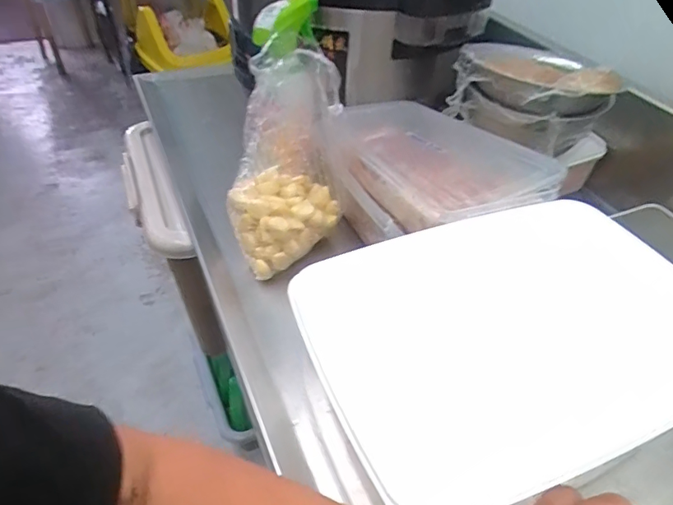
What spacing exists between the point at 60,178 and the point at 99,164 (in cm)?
17.6

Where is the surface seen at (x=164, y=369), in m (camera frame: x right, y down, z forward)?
(-0.538, 0.368, 1.488)

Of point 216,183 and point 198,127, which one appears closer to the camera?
point 198,127

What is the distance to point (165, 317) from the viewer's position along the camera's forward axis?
159.7cm

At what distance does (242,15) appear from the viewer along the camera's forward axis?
748mm

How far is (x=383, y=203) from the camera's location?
522 millimetres

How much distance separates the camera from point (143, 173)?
1.020 m

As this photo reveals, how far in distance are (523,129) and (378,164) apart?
18.5 centimetres

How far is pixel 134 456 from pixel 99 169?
2.122m

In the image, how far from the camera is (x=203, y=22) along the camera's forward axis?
68.04 inches

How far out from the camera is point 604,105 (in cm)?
55.5

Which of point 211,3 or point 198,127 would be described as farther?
point 211,3

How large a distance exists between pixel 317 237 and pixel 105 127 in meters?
2.039

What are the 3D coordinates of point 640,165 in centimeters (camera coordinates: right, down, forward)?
(47.1, -13.5, 73.2)

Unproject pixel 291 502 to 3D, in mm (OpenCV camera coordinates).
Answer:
(-25, 140, 264)

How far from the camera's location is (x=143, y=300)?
5.440 feet

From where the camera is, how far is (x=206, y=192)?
1146 millimetres

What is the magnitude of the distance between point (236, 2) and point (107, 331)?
1.230 meters

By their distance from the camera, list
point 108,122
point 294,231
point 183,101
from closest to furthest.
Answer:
1. point 294,231
2. point 183,101
3. point 108,122

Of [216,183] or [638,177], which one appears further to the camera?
[216,183]

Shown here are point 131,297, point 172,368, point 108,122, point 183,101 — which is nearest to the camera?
point 183,101

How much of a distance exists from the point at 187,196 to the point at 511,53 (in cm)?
79.3

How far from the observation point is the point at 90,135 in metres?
2.225
